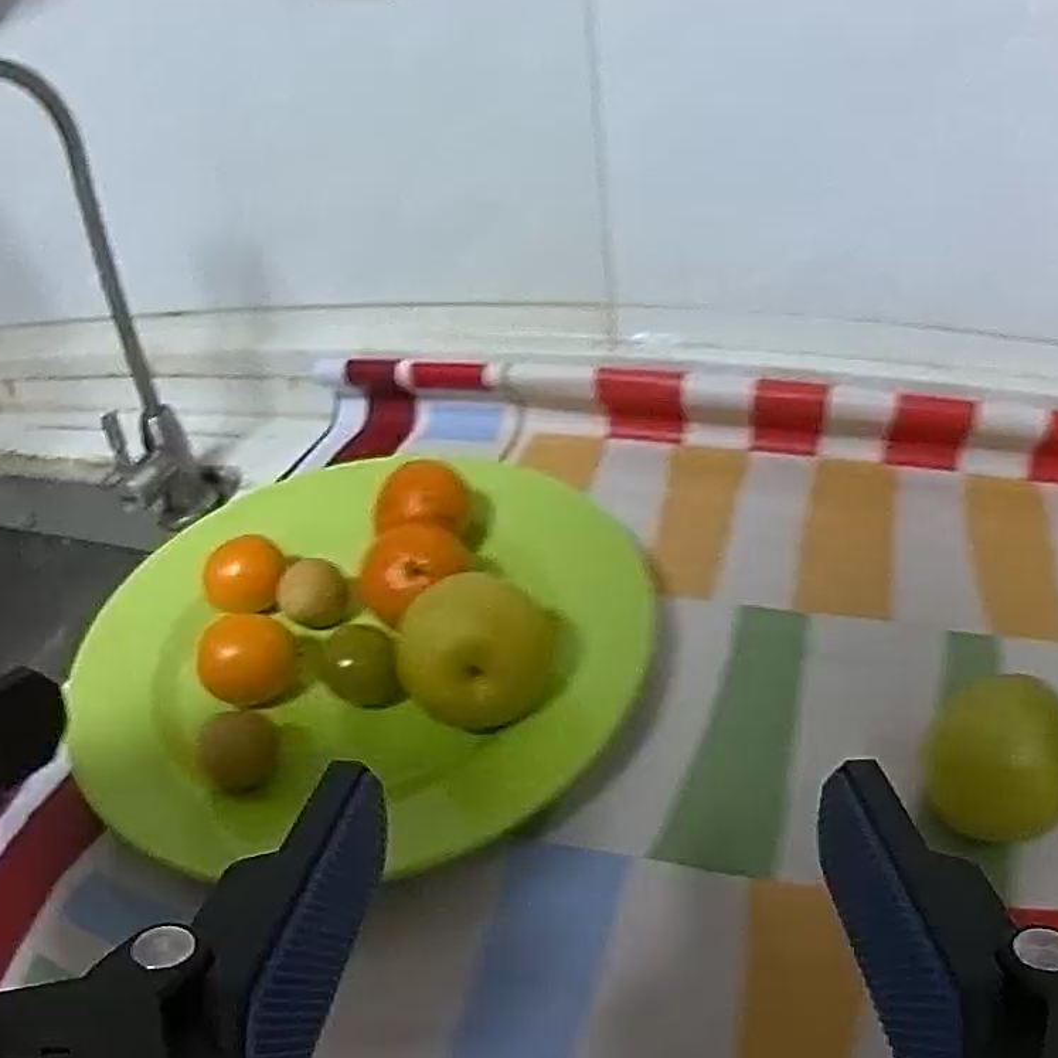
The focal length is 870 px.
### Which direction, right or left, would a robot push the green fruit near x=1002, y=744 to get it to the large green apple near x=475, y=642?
left

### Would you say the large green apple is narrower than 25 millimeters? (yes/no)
no

